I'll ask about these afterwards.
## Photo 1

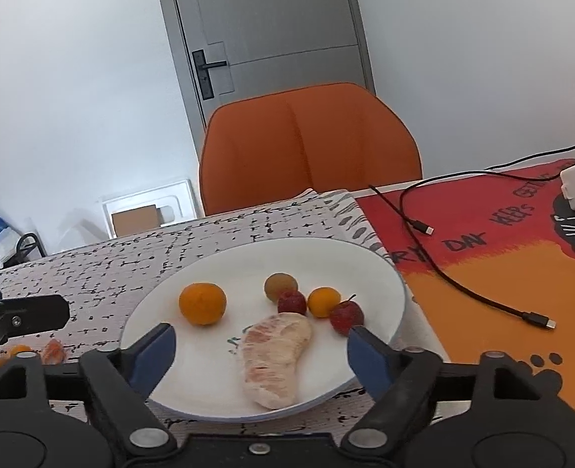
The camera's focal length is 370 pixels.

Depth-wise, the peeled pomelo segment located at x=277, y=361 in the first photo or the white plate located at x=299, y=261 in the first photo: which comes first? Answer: peeled pomelo segment
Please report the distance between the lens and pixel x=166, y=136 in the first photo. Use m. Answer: 1.643
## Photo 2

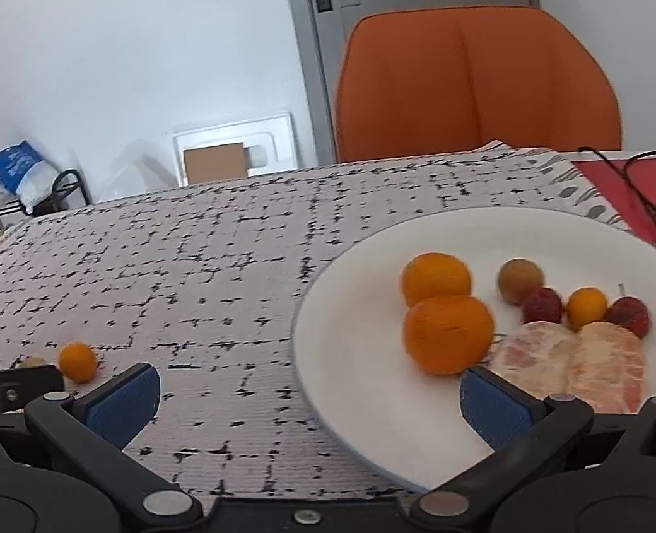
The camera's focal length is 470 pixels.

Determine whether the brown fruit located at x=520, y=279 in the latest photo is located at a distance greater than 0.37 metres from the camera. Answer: No
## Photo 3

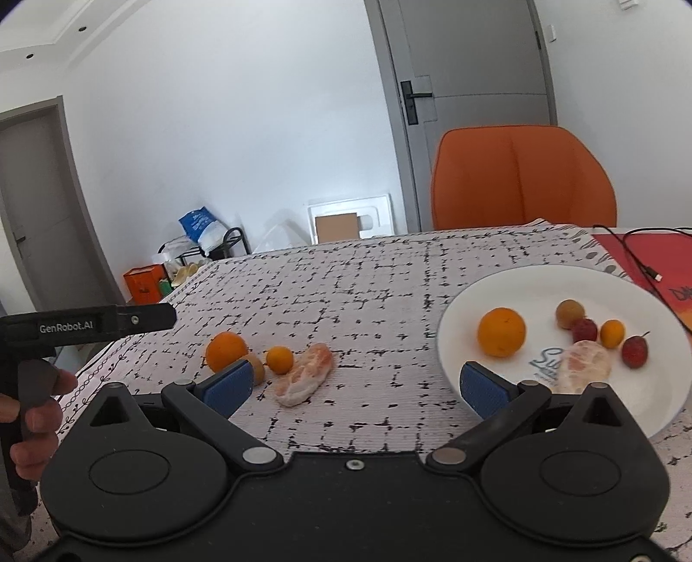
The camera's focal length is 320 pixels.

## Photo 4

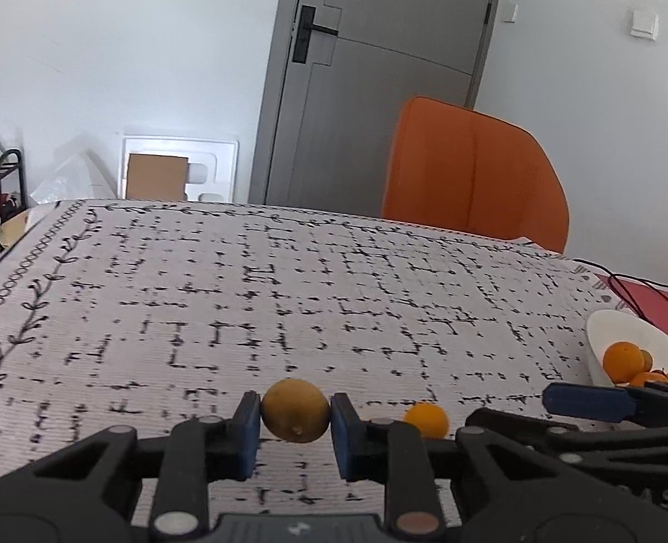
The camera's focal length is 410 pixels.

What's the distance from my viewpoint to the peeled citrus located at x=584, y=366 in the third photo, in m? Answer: 0.175
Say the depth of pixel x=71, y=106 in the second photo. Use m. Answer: 1.644
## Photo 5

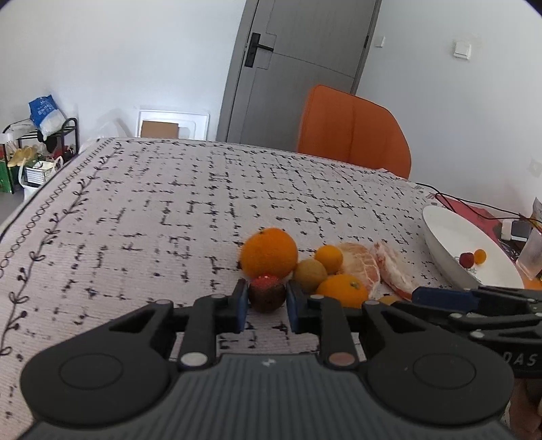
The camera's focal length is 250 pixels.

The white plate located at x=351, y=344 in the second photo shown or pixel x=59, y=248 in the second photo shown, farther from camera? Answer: pixel x=59, y=248 in the second photo shown
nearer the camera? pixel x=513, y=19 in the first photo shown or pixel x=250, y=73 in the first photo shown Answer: pixel x=513, y=19 in the first photo shown
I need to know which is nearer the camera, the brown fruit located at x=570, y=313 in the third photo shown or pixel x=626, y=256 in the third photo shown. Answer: brown fruit located at x=570, y=313 in the third photo shown
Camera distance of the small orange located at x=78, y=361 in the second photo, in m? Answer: 0.247
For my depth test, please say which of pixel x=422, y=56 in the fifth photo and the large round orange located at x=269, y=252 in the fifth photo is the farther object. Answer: pixel x=422, y=56 in the fifth photo
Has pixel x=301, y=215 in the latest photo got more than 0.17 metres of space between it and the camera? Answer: Yes
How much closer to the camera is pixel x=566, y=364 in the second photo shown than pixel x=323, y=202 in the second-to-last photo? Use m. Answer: 1.537
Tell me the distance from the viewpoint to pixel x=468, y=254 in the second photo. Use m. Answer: 0.276
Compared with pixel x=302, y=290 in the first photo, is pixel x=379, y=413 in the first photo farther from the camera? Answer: No
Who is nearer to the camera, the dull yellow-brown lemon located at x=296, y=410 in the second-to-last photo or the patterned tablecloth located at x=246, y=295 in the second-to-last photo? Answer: dull yellow-brown lemon
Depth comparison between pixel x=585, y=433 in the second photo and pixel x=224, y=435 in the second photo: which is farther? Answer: pixel x=224, y=435 in the second photo
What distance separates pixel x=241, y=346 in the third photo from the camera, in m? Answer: 0.280
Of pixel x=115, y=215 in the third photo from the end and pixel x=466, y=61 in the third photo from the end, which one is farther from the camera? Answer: pixel x=115, y=215 in the third photo from the end
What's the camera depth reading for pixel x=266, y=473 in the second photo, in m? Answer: 0.190
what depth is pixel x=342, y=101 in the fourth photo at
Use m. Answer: 1.542
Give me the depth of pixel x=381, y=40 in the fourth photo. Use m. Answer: 1.445
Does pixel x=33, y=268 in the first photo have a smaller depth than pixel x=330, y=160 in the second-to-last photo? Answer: Yes
